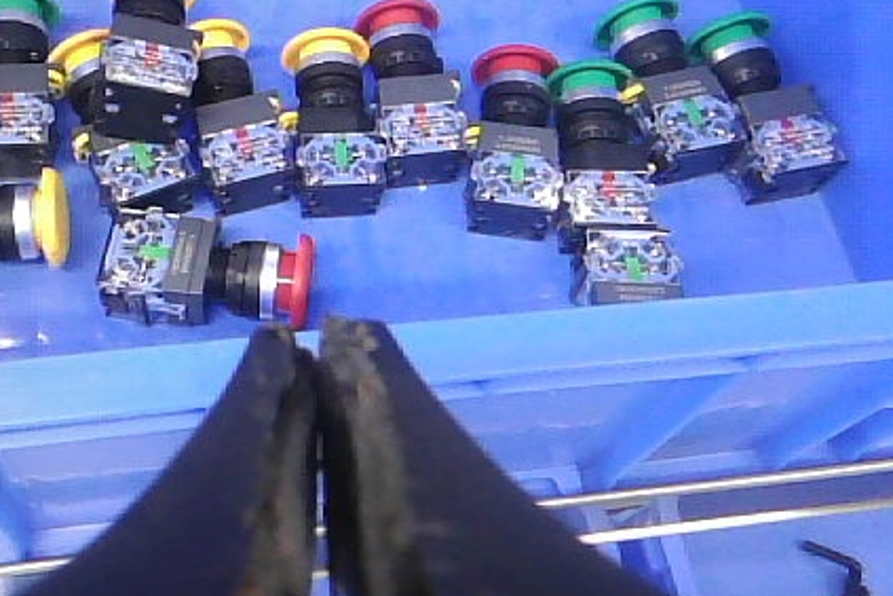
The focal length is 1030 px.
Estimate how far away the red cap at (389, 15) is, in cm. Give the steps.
True size ≈ 3.6 cm
Endpoints: (357, 19), (439, 11)
Size in pixels = √((439 - 357)² + (19 - 11)²) = 82 px
Distance from the camera = focal length · true size / size in pixels = 1030 · 3.6 / 82 = 45.2 cm
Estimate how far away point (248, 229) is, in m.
0.42
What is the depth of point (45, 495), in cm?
30.6
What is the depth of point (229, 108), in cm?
41.9
